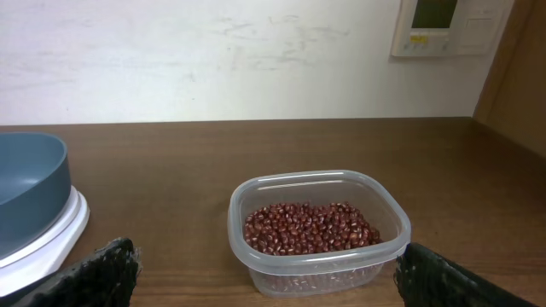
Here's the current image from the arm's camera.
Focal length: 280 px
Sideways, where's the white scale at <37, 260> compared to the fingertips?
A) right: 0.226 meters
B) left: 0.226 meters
B
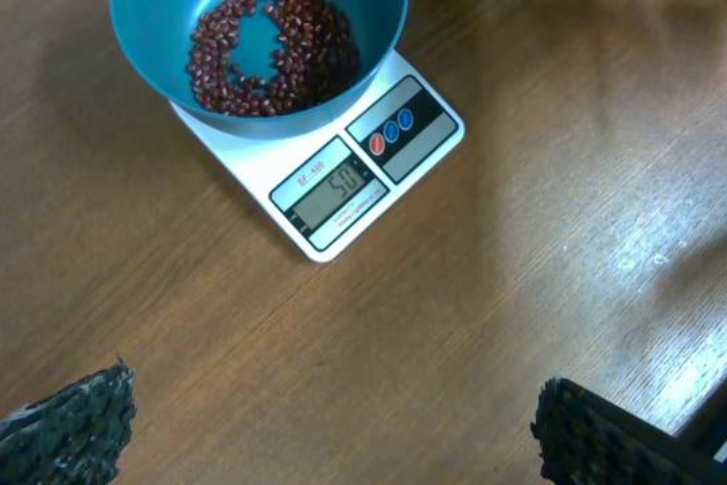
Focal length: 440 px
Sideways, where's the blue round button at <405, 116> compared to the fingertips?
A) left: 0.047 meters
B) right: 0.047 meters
B
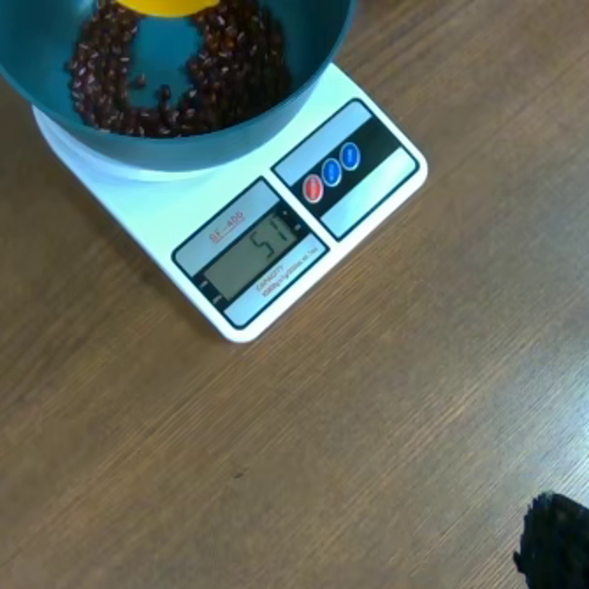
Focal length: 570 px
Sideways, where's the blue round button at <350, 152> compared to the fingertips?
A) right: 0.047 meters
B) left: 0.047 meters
A
